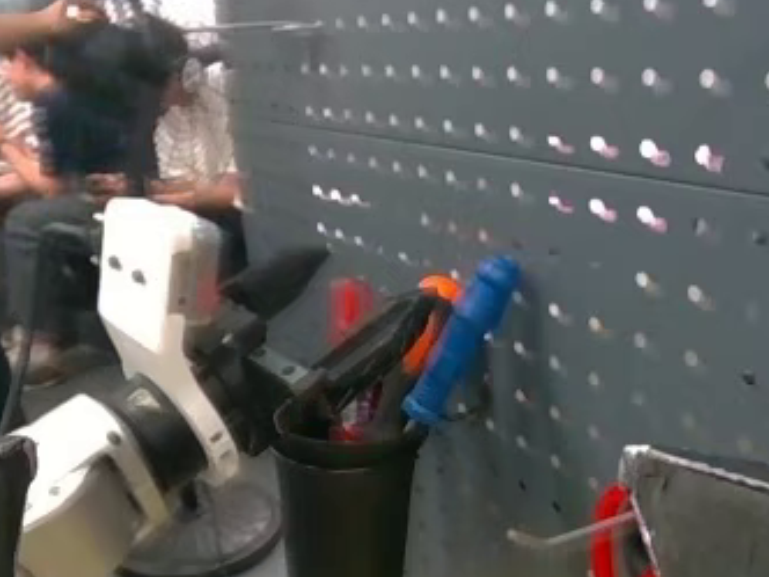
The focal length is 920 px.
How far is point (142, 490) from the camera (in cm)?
39.3
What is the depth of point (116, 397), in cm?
40.3
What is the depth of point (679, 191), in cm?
31.1
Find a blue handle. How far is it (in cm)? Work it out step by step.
Pixel: (485, 302)
Edges: (421, 423), (507, 258)
Size in the image = sqrt((507 - 421)^2 + (423 - 258)^2) = 186 px
True size: about 8.3 cm
Depth = focal length * true size / size in the image = 920 * 8.3 / 186 = 41.1 cm
